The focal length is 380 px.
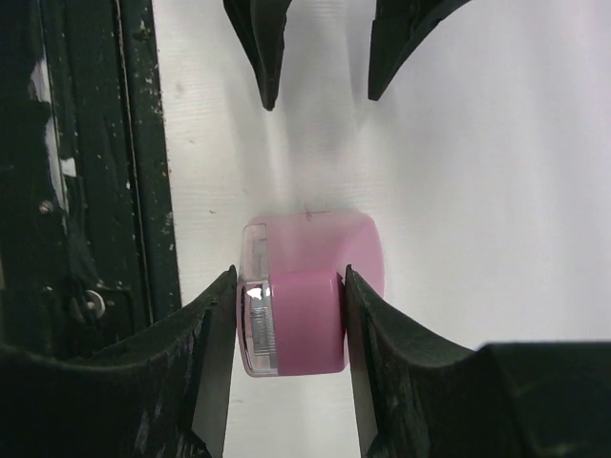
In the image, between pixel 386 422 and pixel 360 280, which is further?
pixel 360 280

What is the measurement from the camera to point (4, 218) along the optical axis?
0.334 m

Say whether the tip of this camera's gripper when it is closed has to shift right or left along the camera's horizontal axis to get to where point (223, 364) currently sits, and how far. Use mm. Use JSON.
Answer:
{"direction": "left", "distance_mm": 21}

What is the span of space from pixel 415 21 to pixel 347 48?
0.116 metres

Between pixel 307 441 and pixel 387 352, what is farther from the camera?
pixel 307 441

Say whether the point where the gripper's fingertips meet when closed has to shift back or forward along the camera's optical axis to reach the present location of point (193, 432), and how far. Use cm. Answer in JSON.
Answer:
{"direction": "back", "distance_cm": 6.4}

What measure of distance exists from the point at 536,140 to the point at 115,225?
0.407 metres

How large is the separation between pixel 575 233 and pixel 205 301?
0.387m

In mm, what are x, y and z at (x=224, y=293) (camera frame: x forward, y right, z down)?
(121, -27, 20)

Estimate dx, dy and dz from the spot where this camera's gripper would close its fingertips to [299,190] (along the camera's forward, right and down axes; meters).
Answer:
(0.200, -0.002, -0.057)

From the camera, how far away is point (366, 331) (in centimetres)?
9.8

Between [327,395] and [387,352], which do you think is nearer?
[387,352]

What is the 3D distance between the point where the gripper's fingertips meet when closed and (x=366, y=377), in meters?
0.058

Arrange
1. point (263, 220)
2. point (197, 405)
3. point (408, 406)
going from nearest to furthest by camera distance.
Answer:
point (408, 406), point (197, 405), point (263, 220)

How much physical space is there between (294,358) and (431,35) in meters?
0.337

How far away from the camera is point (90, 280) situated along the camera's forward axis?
342 millimetres

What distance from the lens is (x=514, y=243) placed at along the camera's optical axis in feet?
1.185

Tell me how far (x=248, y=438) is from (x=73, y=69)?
14.91 inches

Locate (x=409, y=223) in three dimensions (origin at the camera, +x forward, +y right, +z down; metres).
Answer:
(0.355, 0.096, -0.007)

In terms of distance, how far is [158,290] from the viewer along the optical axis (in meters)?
0.350

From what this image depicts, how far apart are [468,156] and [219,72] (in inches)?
9.69

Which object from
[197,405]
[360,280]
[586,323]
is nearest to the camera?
[197,405]

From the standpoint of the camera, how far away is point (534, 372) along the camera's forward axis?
0.107ft

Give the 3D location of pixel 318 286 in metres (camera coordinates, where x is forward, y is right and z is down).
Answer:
(0.133, 0.004, 0.020)

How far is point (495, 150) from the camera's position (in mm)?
357

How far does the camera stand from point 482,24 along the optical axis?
35.2 cm

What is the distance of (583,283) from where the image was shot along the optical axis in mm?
366
